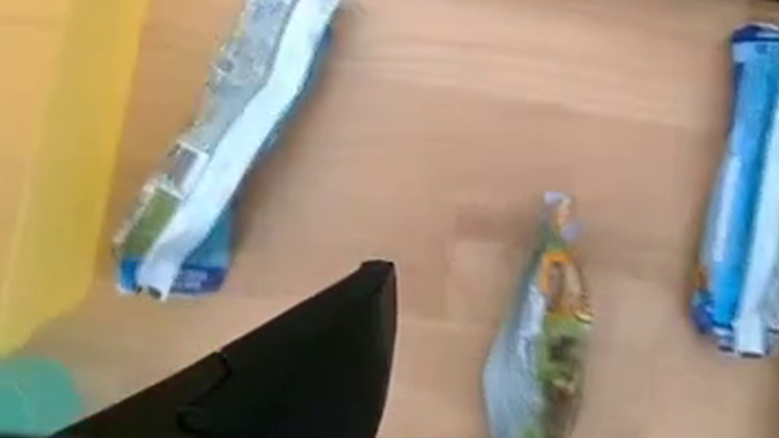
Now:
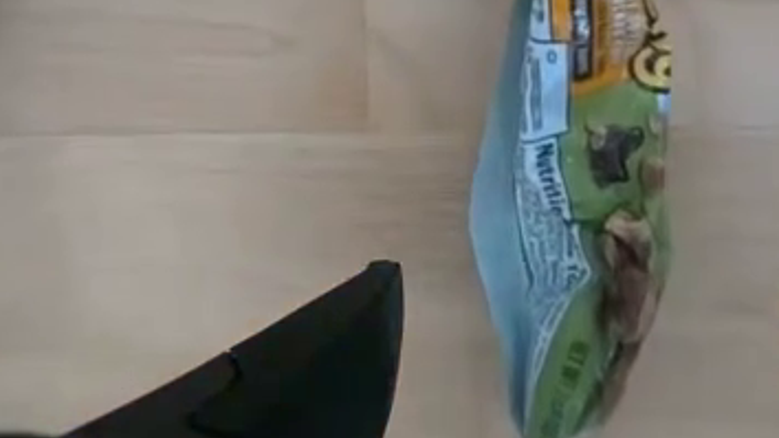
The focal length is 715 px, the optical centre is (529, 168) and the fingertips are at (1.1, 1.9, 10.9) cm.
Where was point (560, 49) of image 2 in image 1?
[541, 297]
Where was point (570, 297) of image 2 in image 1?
[532, 416]
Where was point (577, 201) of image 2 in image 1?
[540, 367]
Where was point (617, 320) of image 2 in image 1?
[552, 428]
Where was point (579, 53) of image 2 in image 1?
[550, 300]
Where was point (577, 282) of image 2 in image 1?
[536, 408]
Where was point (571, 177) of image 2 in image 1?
[538, 355]
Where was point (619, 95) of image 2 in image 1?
[566, 321]
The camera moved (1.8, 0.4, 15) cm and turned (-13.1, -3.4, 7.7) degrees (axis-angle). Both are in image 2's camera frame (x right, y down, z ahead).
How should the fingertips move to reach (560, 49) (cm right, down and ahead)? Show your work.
Match in image 1: (541, 297)
Lens distortion: small
Corrected for the turn = (541, 297) rotated by (13.1, 3.4, -7.7) degrees = (589, 127)
Parallax in y = 127 - 49 = 78 px
Pixels from centre = 127 - 168 = -41 px
Depth = (focal length · move down - pixels from centre · move ahead) / parallax = (715 · 0.4 - (-41) · 15) / 78 = (286 - (-615)) / 78 = 901 / 78 = 11.6 cm
Right of the camera = (x - centre x) · depth / focal length = (560 - 529) · 11.6 / 715 = 0.5 cm
Down from the camera = (y - centre y) · depth / focal length = (49 - 168) · 11.6 / 715 = -1.9 cm
Offset = (right, down, depth) - fingertips = (0.5, -1.9, 11.6) - (1.1, 1.9, 10.9) = (-0.6, -3.8, 0.7) cm
Between the fingers? no
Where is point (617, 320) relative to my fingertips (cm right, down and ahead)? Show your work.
Match in image 1: (552, 428)
Lens distortion: small
Corrected for the turn = (552, 428) rotated by (13.1, 3.4, -7.7) degrees = (615, 248)
Parallax in y = 248 - 320 = -72 px
Pixels from centre = 248 - 168 = 80 px
Depth = (focal length · move down - pixels from centre · move ahead) / parallax = (715 · 0.4 - 80 · 15) / (-72) = (286 - 1200) / (-72) = -914 / (-72) = 12.7 cm
Right of the camera = (x - centre x) · depth / focal length = (617 - 529) · 12.7 / 715 = 1.6 cm
Down from the camera = (y - centre y) · depth / focal length = (320 - 168) · 12.7 / 715 = 2.7 cm
Offset = (right, down, depth) - fingertips = (1.6, 2.7, 12.7) - (1.1, 1.9, 10.9) = (0.5, 0.8, 1.8) cm
Between the fingers? maybe
